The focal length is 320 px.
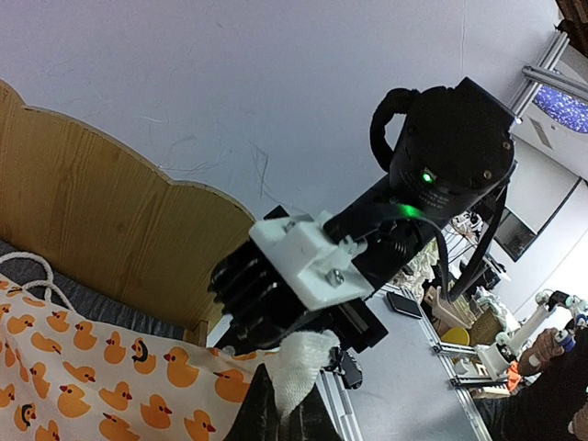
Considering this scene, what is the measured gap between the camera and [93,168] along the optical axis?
23.7 cm

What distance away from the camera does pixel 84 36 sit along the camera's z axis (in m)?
0.38

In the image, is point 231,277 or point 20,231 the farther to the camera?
point 20,231

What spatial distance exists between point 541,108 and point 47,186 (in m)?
4.15

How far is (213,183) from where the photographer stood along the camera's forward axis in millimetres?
584

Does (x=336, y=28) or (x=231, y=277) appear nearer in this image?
(x=231, y=277)

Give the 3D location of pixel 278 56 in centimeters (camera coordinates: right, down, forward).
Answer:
(-1.2, -26.2, 47.3)

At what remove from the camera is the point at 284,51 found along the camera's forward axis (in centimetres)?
47.1

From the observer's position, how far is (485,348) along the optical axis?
34.27 inches

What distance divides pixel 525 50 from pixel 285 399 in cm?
84.0

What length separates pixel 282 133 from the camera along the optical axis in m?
0.56

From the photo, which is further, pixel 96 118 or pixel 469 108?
pixel 96 118

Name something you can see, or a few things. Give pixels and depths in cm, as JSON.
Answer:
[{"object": "wavy wooden end board", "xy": [91, 230], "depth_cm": 27.0}]

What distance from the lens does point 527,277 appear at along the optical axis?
11.934 ft

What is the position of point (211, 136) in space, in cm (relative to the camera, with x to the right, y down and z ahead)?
(-13.2, -13.9, 53.3)

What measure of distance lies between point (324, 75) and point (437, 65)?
0.775ft

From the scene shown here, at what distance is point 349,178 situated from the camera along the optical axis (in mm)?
637

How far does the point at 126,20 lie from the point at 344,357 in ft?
2.32
